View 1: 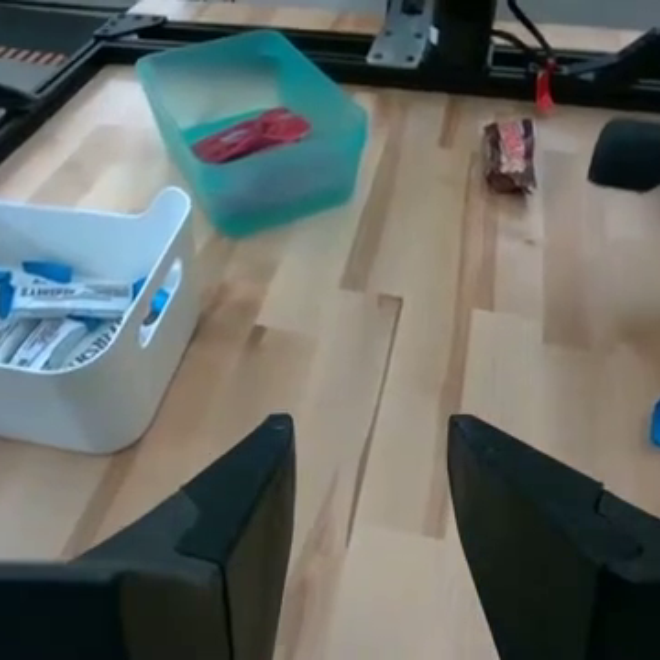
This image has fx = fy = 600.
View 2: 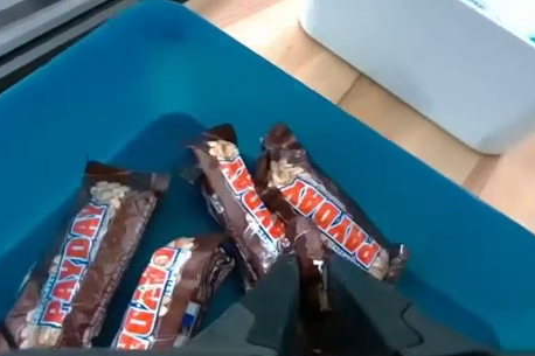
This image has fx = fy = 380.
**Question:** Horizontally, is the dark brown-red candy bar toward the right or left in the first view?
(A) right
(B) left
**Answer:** A

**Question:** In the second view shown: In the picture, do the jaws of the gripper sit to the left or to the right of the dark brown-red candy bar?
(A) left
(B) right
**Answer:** B

